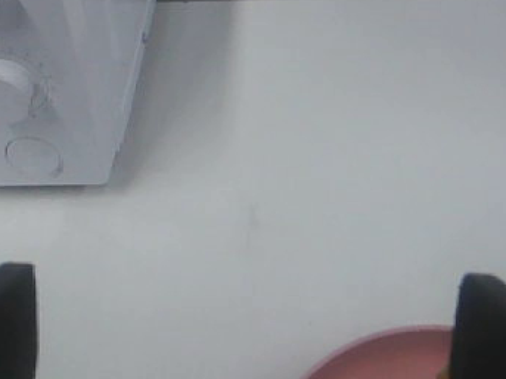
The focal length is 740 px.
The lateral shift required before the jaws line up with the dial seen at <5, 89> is 13.6 centimetres left.
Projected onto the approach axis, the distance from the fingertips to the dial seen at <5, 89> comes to 30.6 centimetres.
